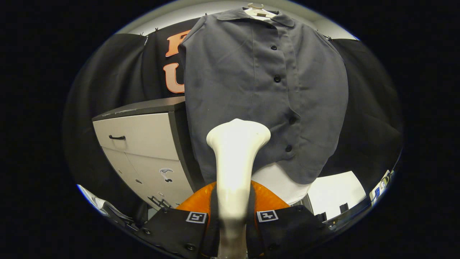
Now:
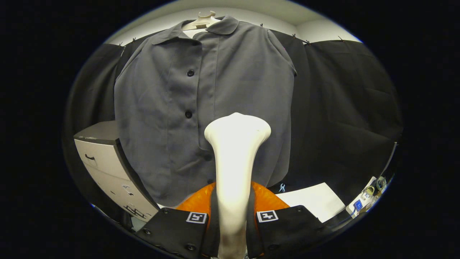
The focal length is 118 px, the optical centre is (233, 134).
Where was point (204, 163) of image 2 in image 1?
[287, 127]
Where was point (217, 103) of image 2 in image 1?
[300, 74]
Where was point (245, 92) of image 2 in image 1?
[317, 71]
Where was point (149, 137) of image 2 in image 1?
[230, 99]
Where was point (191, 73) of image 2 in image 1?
[275, 48]
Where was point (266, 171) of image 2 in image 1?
[330, 140]
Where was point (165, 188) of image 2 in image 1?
hidden
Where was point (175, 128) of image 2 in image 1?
[263, 90]
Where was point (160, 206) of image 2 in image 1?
hidden
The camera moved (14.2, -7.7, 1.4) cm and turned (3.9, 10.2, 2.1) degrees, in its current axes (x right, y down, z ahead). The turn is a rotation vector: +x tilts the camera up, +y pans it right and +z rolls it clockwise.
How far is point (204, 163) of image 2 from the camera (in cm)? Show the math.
Same point in image 1: (287, 127)
Lens distortion: too large to triangulate
Estimated depth: about 25.1 cm
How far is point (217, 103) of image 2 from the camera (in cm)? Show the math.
Same point in image 1: (300, 74)
Lens distortion: too large to triangulate
Estimated depth: about 22.9 cm
